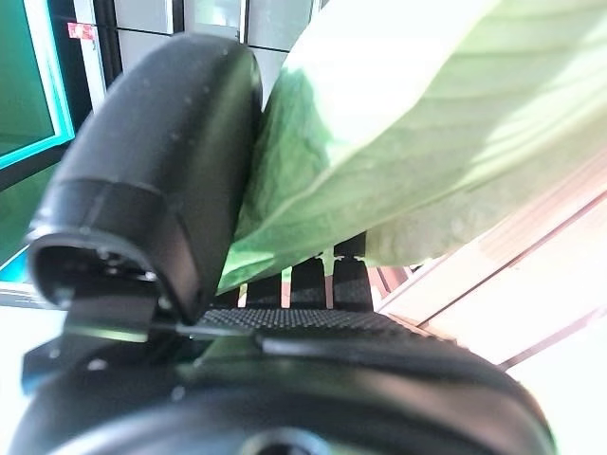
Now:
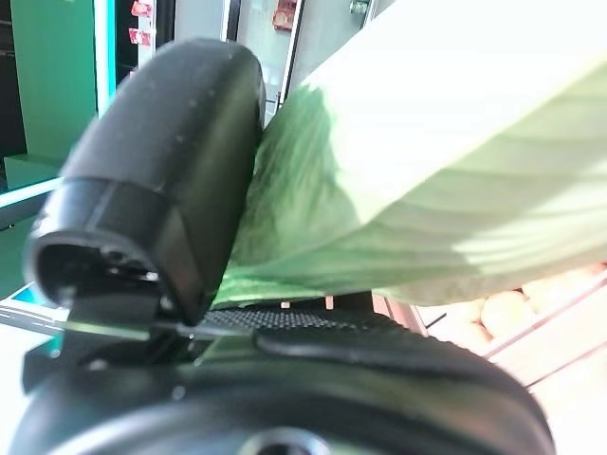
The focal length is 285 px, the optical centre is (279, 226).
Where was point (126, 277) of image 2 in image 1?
on the gripper
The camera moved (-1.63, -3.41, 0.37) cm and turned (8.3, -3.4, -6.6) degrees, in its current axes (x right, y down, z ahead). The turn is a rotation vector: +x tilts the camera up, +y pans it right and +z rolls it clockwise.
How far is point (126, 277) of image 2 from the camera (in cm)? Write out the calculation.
In image 1: it moves with the camera, so can't triangulate
Depth by eye ≈ 5.3 cm
